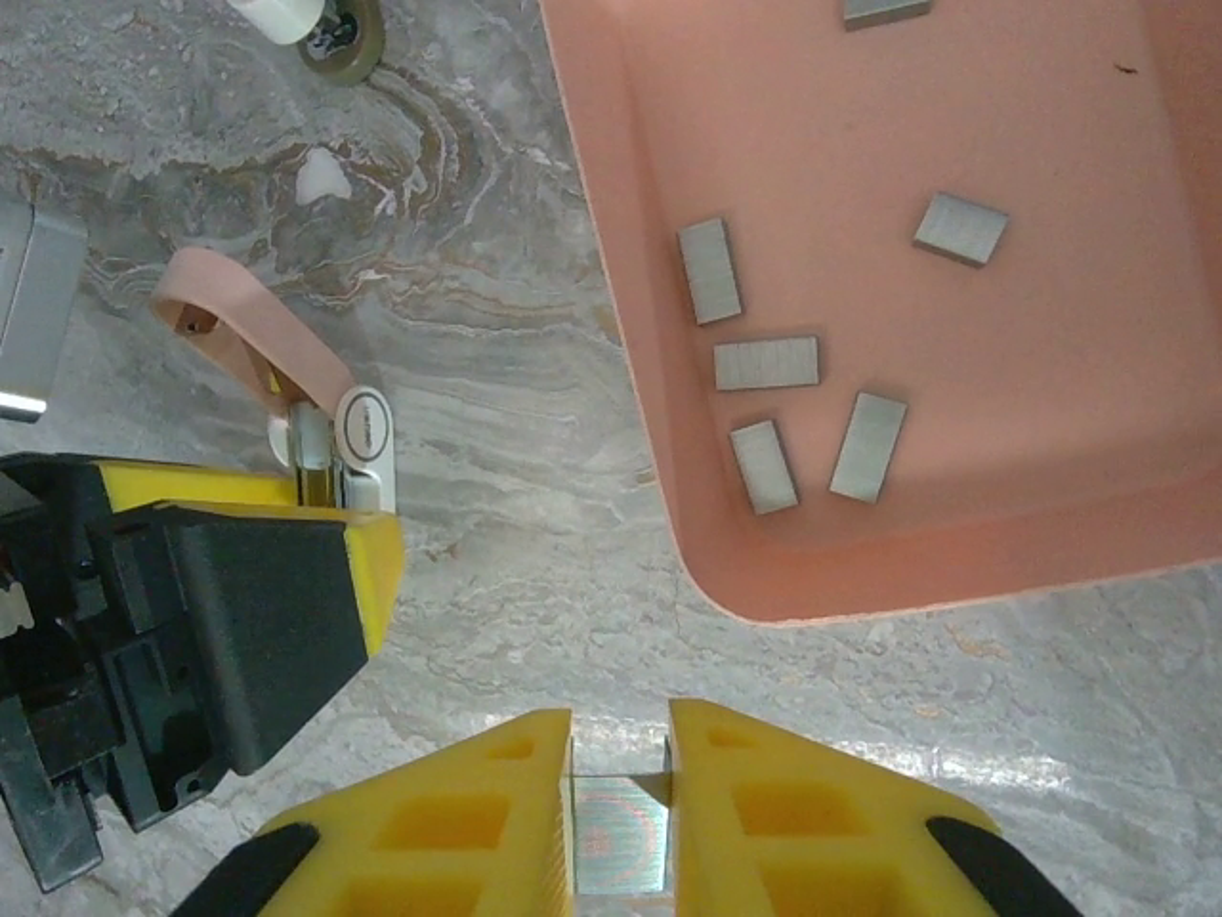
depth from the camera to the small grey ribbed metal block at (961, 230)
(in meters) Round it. 0.18 m.
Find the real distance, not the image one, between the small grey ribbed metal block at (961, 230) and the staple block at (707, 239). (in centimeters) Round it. 6 cm.
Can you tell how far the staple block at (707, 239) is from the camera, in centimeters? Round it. 20 cm.
